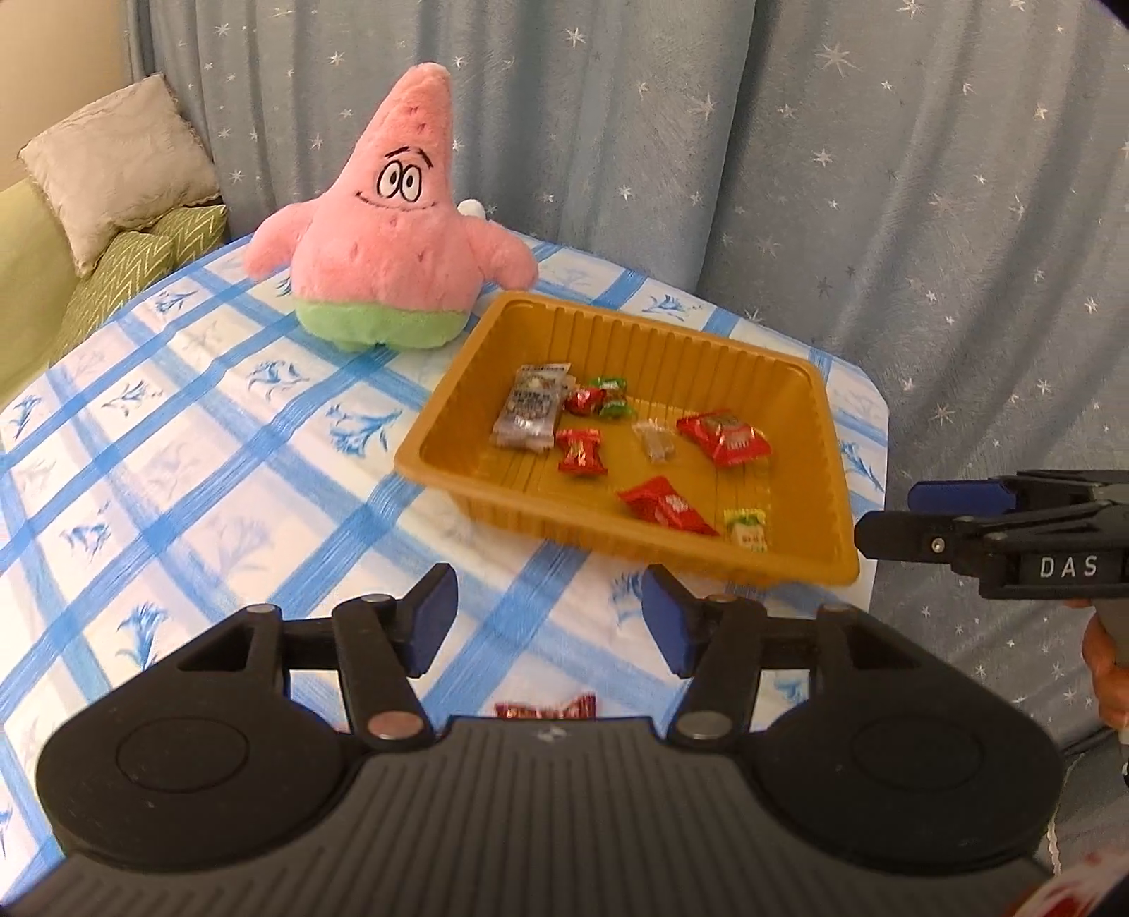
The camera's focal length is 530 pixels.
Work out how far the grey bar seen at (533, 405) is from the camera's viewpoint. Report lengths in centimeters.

Around 38.5 centimeters.

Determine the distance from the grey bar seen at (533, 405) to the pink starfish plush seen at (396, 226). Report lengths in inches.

approx 6.8 inches

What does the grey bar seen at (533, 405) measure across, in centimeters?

4.1 centimeters, roughly.

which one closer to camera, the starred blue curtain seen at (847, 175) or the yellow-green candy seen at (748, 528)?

I'd say the yellow-green candy.

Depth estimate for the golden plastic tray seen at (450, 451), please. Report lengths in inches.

13.0 inches from the camera.

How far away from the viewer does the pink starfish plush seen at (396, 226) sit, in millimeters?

Close to 359 millimeters.

